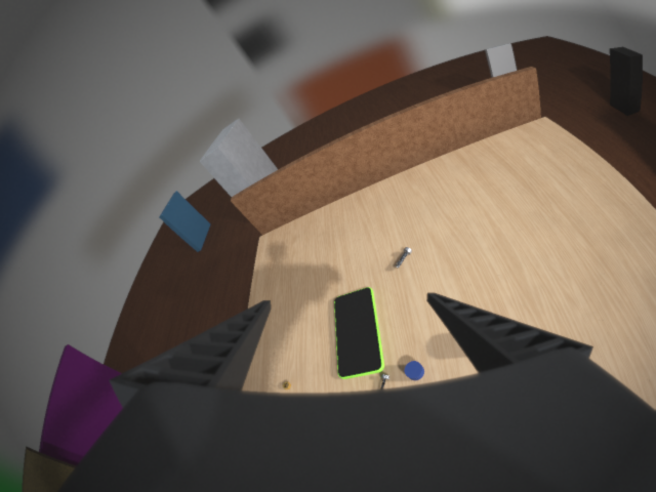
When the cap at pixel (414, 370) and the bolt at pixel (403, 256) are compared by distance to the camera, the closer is the cap.
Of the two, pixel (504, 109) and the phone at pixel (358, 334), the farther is pixel (504, 109).
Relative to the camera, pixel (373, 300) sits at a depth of 17.4 inches.
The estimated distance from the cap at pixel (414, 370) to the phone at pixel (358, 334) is 4.6 inches.
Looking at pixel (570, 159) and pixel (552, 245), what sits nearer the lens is pixel (552, 245).
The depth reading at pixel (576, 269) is 11.2 inches.
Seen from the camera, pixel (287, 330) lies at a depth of 19.6 inches.
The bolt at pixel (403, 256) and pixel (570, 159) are 17.7 inches apart.
